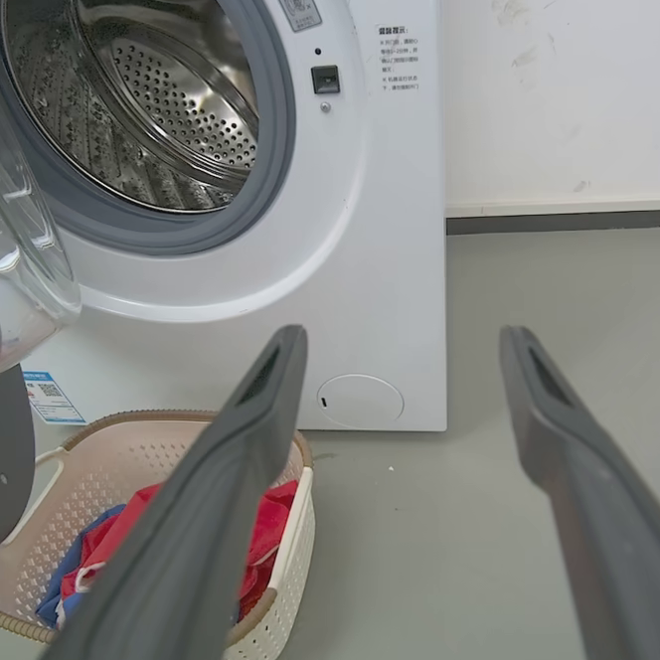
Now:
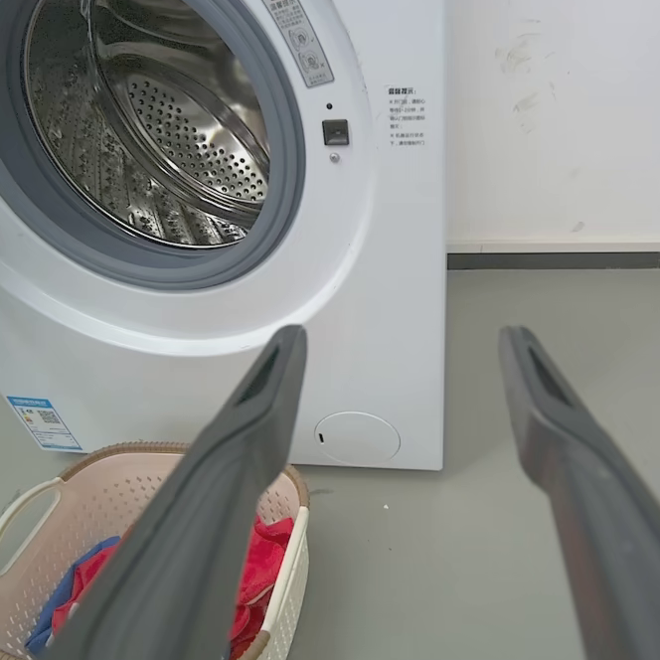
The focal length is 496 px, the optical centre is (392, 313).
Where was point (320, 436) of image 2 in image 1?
[323, 401]
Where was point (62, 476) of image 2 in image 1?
[64, 446]
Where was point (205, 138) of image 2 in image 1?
[195, 104]
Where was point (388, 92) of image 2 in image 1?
[378, 33]
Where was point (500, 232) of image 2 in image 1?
[500, 194]
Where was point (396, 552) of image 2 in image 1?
[402, 512]
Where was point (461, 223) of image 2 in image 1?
[461, 184]
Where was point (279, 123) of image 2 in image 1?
[266, 72]
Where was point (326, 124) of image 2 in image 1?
[315, 71]
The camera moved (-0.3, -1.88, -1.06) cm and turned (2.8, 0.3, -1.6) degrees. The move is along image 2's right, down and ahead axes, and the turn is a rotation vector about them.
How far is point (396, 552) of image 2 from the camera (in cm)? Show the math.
In image 1: (402, 512)
Lens distortion: small
Without the rotation = (402, 512) rotated by (-2.8, -0.3, 1.6) degrees = (394, 541)
Shift in y = 541 − 552 = -11 px
Pixels from centre = 541 − 313 = 228 px
Depth = (focal length × move down − pixels from centre × move ahead) / shift = (496 × (-1.88) − 228 × (-1.06)) / (-11) = (-932.48 − (-241.68)) / (-11) = -690.8 / (-11) = 62.8 cm
